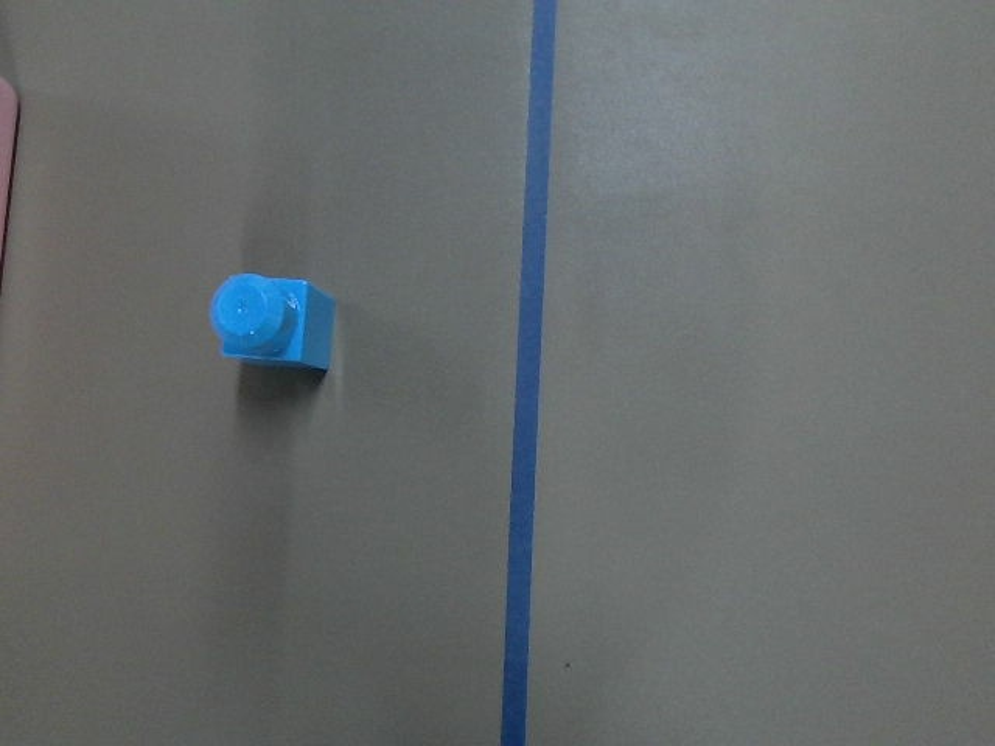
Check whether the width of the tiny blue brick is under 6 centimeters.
Yes
